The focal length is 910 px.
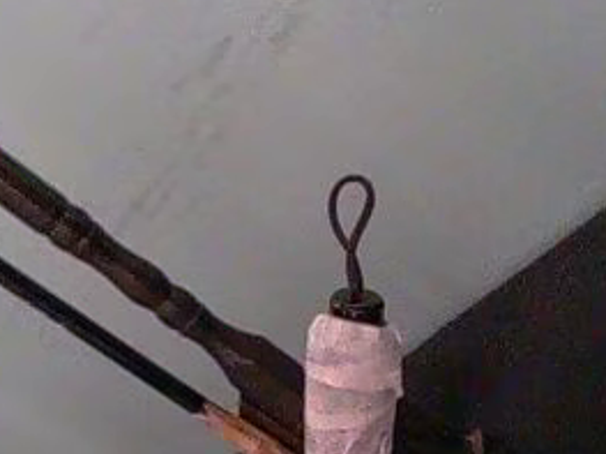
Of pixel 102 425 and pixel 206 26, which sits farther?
pixel 102 425

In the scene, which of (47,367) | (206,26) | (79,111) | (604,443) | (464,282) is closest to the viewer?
(604,443)

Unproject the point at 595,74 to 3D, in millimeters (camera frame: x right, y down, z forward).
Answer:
(126, -65, 398)

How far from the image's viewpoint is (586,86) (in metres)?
0.401

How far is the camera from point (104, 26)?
1.319ft

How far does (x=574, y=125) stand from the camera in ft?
1.349

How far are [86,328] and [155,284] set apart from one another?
25mm

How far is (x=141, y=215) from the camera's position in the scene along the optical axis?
17.94 inches

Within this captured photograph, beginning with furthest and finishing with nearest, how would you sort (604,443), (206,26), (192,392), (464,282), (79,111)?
(464,282) > (79,111) > (206,26) > (604,443) > (192,392)

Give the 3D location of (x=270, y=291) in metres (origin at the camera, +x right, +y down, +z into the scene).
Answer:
(-0.017, 0.034, 0.477)

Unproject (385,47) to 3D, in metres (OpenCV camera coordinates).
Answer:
(0.036, -0.077, 0.398)

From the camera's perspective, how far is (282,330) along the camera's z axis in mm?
490

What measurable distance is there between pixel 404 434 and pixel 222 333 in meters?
0.085

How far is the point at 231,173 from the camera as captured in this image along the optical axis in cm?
43.9

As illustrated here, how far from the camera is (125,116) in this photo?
42.6 cm

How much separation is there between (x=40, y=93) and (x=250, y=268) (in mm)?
134

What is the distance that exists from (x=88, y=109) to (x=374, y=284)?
0.166 metres

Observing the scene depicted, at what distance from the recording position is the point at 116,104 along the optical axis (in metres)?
0.423

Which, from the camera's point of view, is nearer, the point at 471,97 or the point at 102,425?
the point at 471,97

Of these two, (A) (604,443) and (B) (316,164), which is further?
(B) (316,164)

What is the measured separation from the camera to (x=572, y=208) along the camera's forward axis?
0.436 m

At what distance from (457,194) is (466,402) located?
98 millimetres

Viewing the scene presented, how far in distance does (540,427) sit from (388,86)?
161mm
